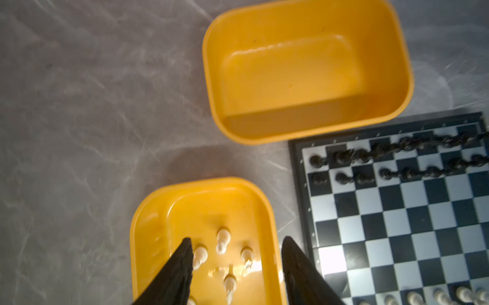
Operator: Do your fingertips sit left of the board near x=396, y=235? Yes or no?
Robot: Yes
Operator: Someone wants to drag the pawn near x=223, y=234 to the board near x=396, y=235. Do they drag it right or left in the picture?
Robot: right
